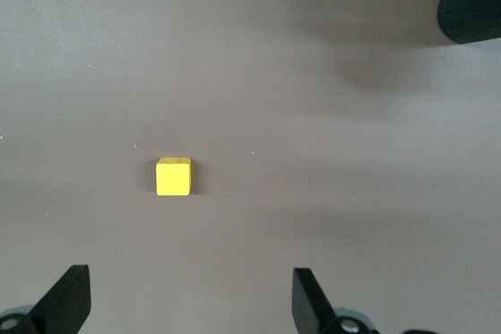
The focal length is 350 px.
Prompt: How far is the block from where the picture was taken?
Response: ~0.520 m.

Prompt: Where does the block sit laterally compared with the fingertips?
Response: Left 0.051 m.

